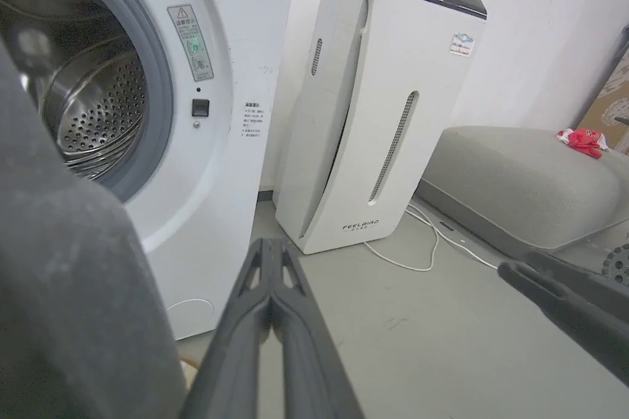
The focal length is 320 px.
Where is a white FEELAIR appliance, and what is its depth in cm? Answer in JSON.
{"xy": [384, 71], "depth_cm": 67.1}
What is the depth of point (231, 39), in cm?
36.8
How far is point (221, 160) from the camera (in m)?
0.456
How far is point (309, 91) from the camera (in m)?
0.832
